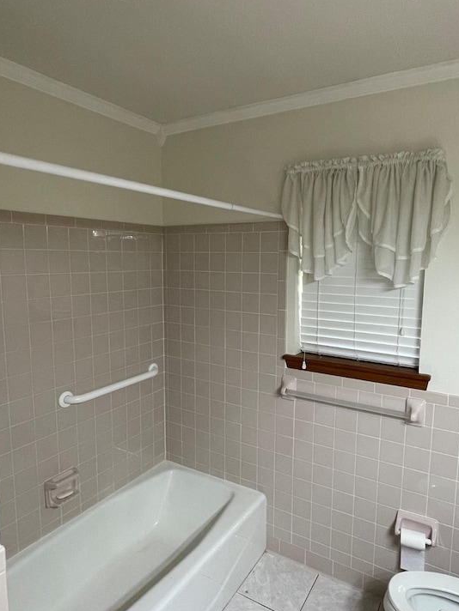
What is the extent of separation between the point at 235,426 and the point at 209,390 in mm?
256

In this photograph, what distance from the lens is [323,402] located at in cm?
197

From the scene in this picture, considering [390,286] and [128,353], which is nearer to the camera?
[390,286]

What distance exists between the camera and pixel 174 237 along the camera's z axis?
7.89 ft

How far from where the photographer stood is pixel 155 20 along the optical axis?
132 cm

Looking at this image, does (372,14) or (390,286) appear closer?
(372,14)

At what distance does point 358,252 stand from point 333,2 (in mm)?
1001

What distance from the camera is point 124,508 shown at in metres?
2.24

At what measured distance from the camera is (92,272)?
6.75 ft

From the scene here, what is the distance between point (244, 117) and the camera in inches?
82.0

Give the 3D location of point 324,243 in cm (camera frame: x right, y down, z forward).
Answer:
(45, -29, 187)

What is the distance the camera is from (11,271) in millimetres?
1720

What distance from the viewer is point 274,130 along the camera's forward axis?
202 cm

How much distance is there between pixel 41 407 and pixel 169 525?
3.47 feet

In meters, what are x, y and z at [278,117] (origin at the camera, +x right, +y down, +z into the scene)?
(0.25, -0.94, 2.00)

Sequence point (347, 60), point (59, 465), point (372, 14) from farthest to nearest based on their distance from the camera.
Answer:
1. point (59, 465)
2. point (347, 60)
3. point (372, 14)

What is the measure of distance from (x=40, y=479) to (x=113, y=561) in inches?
24.0

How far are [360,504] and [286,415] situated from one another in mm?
538

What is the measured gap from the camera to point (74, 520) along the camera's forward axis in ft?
6.65

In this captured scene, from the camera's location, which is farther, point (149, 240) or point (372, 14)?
point (149, 240)

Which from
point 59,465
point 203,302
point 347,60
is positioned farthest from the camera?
point 203,302

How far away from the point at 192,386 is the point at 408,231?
147cm

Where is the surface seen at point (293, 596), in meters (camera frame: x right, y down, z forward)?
(0.31, 1.41, 1.93)
